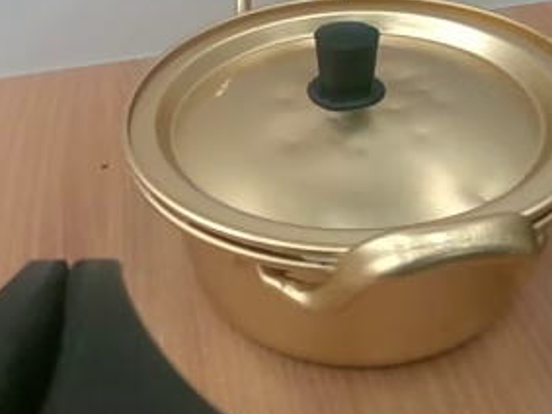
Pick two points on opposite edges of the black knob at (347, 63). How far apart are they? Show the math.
Real span ≈ 3.1 cm
Endpoints: (347, 22), (347, 110)
Apparent span = 110 - 22 = 88 px
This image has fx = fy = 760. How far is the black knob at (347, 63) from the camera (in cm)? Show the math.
Depth = focal length · real span / apparent span = 760 · 3.1 / 88 = 26.8 cm
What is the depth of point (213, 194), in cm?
25.3
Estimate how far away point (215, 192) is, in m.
0.254
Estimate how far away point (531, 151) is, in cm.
24.9
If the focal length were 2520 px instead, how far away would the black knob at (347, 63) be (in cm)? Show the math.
Depth = focal length · real span / apparent span = 2520 · 3.1 / 88 = 88.8 cm
